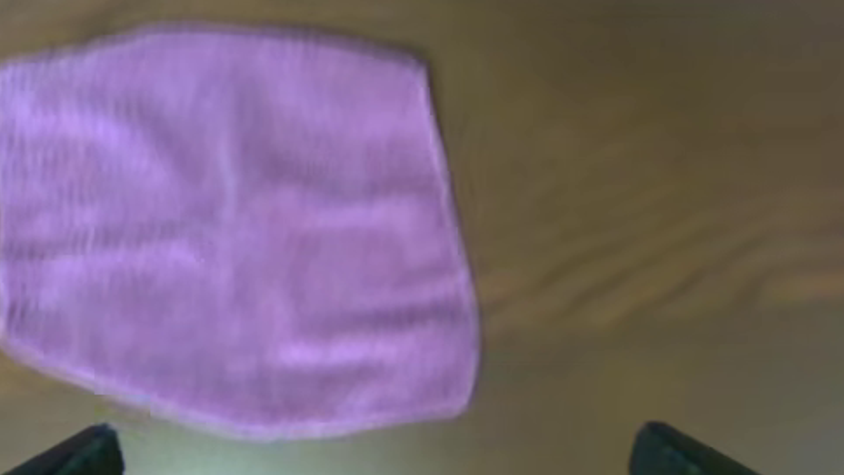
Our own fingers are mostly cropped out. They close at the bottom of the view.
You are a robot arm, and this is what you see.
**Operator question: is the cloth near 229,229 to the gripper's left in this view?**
Yes.

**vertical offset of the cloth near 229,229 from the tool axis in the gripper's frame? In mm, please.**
65 mm down.

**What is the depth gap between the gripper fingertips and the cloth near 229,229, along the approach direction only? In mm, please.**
About 274 mm.

